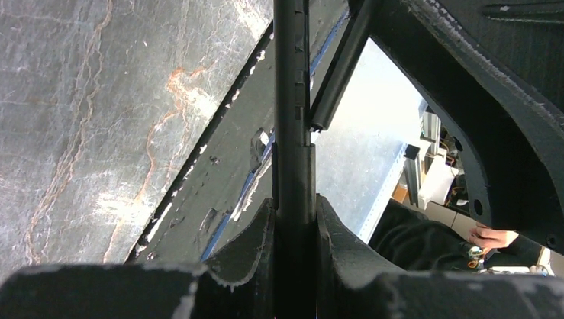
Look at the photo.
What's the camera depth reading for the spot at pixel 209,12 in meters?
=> 0.182 m
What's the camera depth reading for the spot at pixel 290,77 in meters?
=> 0.098 m
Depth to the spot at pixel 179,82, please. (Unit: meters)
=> 0.183 m
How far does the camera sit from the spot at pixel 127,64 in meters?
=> 0.156 m
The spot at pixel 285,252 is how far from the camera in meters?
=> 0.101 m
